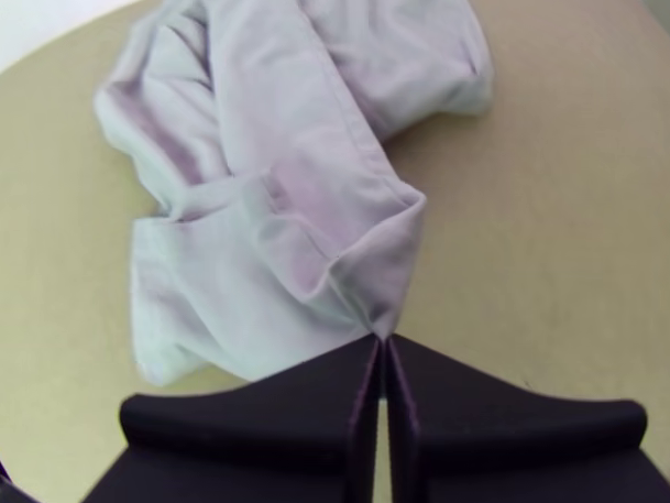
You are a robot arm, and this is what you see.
Operator: Depth of the surface at <121, 209> from the viewer?
Robot: approx. 26.0 centimetres
Operator: Depth of the surface at <222, 13> from the viewer?
Robot: approx. 27.2 centimetres
Operator: Depth of the surface at <657, 178> from the viewer?
Robot: approx. 30.9 centimetres
